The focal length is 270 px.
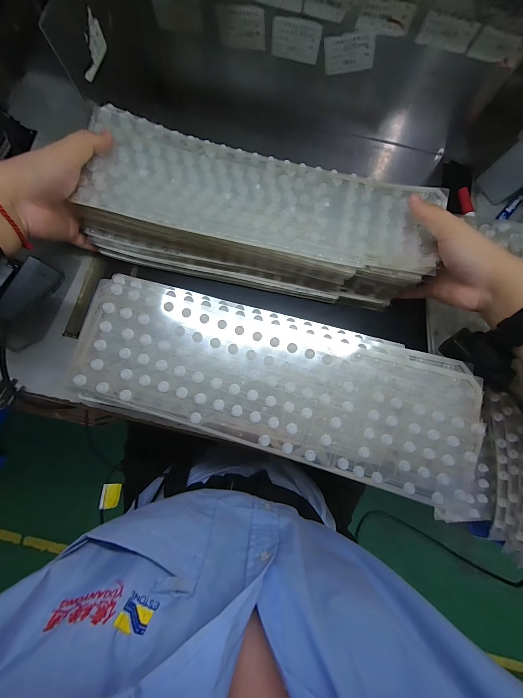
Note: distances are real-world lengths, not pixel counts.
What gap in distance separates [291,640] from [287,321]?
9.76 inches

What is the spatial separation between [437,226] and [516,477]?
0.310m

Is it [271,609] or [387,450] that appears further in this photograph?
[387,450]

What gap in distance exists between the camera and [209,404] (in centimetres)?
26.3

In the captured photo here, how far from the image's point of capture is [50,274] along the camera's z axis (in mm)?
277

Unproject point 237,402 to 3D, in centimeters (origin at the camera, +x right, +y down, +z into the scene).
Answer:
(-2.4, 5.4, 26.4)

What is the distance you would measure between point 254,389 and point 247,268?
169mm

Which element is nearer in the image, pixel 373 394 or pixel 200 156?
pixel 373 394

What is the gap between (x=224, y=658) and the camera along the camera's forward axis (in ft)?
0.454

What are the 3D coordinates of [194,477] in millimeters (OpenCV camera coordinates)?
(-102, 198, 409)

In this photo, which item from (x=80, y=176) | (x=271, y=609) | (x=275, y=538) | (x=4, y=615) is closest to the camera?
(x=4, y=615)

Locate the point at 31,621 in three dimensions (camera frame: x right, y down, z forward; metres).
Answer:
(-0.133, 0.158, 0.154)

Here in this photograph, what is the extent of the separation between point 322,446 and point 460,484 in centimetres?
13.9

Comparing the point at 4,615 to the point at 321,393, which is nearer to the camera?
the point at 4,615

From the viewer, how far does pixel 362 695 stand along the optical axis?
14.8 centimetres

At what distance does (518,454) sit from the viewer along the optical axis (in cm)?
31.6

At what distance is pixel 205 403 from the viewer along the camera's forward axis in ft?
0.863

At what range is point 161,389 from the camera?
0.263 meters

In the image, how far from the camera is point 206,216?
0.303m

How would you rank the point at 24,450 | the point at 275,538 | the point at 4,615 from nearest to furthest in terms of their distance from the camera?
the point at 4,615
the point at 275,538
the point at 24,450

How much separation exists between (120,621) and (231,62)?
2.150ft

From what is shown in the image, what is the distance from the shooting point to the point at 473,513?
0.340 m

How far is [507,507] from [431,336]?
0.226 metres
